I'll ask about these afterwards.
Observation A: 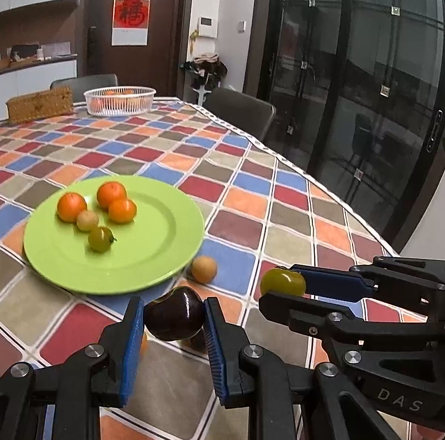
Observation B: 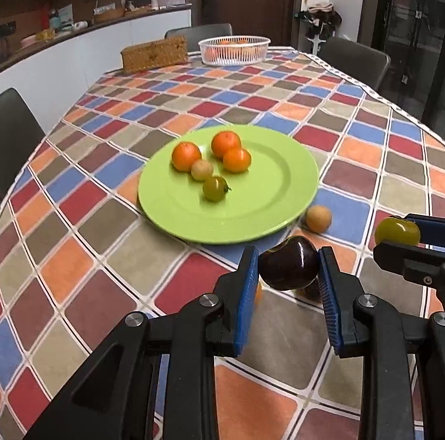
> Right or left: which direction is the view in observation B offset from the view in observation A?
left
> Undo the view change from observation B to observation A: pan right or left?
left
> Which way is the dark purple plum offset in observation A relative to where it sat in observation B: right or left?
left
